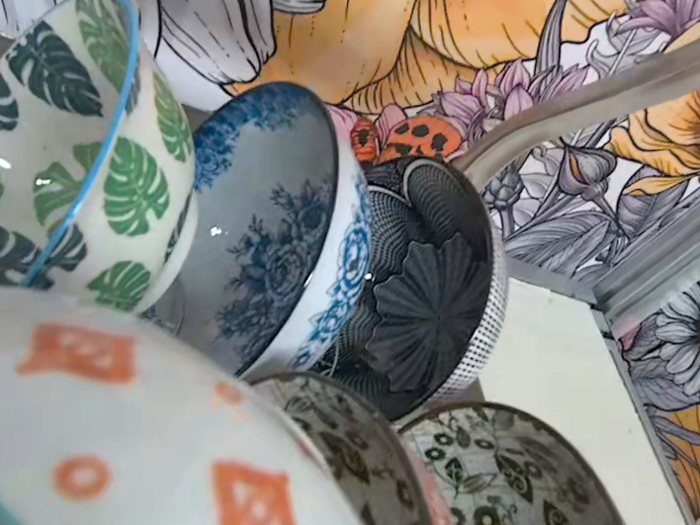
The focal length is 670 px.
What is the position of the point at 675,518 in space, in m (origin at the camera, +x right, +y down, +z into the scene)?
(0.233, 0.170, 0.462)

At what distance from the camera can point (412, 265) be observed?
1.085ft

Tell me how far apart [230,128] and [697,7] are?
320 mm

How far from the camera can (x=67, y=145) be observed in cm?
25.9

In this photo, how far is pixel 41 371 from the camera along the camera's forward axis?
6.3 centimetres

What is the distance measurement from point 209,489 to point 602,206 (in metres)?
0.546

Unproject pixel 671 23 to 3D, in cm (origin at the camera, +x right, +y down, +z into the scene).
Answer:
(21.1, -14.5, 41.4)

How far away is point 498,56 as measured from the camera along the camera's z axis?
0.411m

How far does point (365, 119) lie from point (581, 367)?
247mm

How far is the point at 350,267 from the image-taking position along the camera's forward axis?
0.722 ft

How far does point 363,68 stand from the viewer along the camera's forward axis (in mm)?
401

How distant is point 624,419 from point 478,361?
303 millimetres

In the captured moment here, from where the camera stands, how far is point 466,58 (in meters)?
0.409

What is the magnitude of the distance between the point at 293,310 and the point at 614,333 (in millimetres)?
522

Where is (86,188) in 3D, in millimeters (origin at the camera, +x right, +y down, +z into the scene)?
(-63, -17, 166)

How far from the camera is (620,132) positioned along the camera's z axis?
1.592ft

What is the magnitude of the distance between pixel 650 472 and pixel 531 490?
28.4 centimetres

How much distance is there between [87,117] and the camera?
0.254 m
